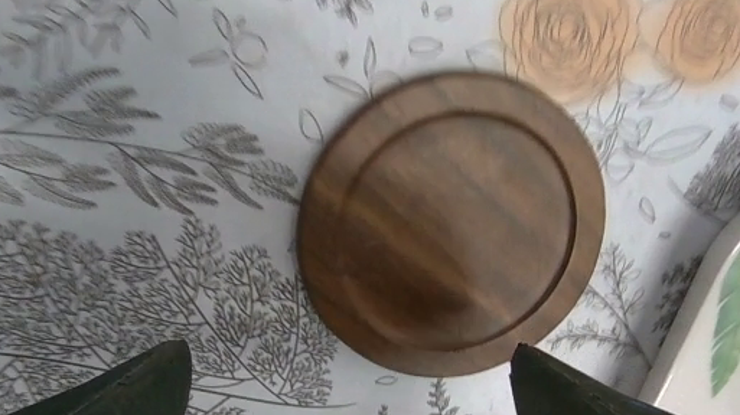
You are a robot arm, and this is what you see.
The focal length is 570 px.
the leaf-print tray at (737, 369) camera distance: 19.4 centimetres.
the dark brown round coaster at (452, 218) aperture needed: 9.0 centimetres.
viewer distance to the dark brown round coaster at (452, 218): 16.1 centimetres.
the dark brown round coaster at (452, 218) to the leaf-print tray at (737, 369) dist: 12.0 centimetres.
